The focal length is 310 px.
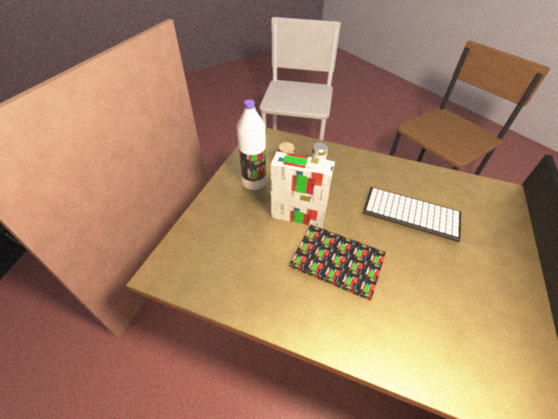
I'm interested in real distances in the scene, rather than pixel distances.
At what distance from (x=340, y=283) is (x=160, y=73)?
1.03 m

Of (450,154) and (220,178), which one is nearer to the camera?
(220,178)

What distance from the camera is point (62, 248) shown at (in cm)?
100.6

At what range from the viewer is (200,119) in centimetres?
267.5

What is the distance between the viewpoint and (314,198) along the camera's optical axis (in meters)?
0.90

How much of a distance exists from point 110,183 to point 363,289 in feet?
3.08

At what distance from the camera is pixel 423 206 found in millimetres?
1033

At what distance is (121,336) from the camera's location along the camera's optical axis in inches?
56.05

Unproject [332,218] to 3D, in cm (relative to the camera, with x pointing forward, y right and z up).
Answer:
(101.5, 17.5, -2.9)

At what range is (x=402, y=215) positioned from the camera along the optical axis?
100.8 cm

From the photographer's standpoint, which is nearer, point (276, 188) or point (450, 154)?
point (276, 188)

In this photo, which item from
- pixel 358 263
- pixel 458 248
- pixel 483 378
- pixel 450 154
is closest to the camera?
pixel 483 378

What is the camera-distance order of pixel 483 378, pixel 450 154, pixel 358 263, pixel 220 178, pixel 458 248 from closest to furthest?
1. pixel 483 378
2. pixel 358 263
3. pixel 458 248
4. pixel 220 178
5. pixel 450 154

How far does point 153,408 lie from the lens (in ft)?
4.04

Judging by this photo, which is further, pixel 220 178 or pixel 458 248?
pixel 220 178

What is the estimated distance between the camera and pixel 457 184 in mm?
1135

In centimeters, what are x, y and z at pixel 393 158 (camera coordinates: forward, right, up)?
(123.5, 45.5, 20.5)

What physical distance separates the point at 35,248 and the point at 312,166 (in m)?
0.85

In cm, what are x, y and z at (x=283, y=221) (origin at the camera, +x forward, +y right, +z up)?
(100.3, 1.5, -4.0)

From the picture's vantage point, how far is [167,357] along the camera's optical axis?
1365mm

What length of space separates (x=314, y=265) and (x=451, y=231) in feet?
1.49

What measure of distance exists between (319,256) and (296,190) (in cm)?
20.1

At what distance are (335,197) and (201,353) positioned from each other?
0.92 meters
